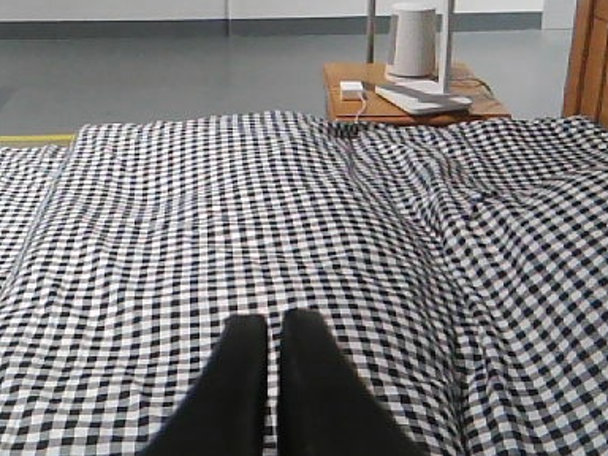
Query: At which pixel can you see a bed, and how far away, in cm?
Result: (241, 216), 106.8 cm
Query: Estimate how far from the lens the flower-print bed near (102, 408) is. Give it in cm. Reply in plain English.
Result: I can't find the flower-print bed in this picture.
Query: Distance from the surface at (45, 214) to the surface at (225, 322) in cm? Reply in plain English.
Result: About 44.5 cm.
Query: Which is further off, the surface at (583, 102) or the surface at (526, 377)? Reply in plain English.
Result: The surface at (583, 102) is farther.
